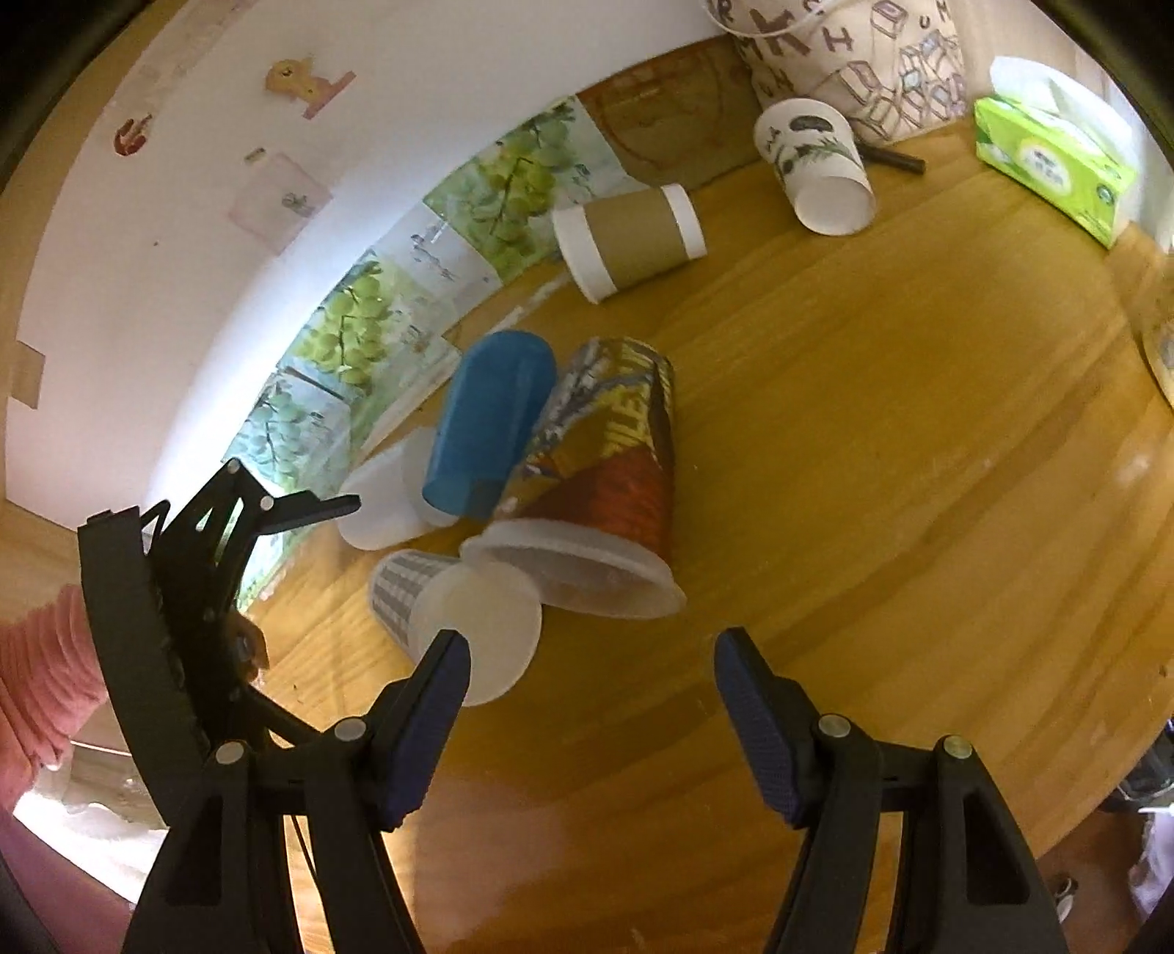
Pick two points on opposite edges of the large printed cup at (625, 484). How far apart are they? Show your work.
Physical span ≈ 10.6 cm
Opposite edges: (556, 605), (672, 405)
Apparent span = √((672 - 556)² + (605 - 405)²) = 231 px
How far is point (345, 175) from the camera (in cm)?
23.7
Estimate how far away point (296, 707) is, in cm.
33.0
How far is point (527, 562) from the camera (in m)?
0.197
